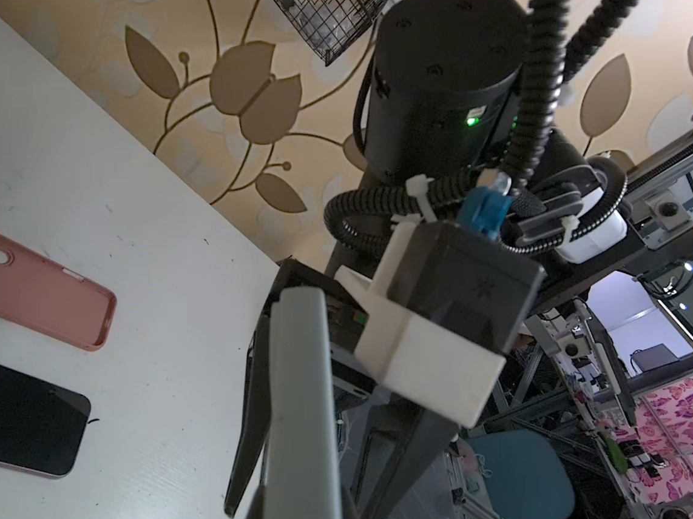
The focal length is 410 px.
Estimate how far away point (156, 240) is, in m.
0.58
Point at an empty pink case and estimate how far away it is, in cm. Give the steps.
Pixel: (30, 286)
Edges: (12, 322), (41, 254)
Size in the image = sqrt((41 - 12)^2 + (322 - 254)^2) = 74 px
Real size: about 7.8 cm
Depth = focal length * real size / size in the image = 410 * 7.8 / 74 = 43.2 cm
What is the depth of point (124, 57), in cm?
65.8
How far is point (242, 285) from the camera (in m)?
0.67
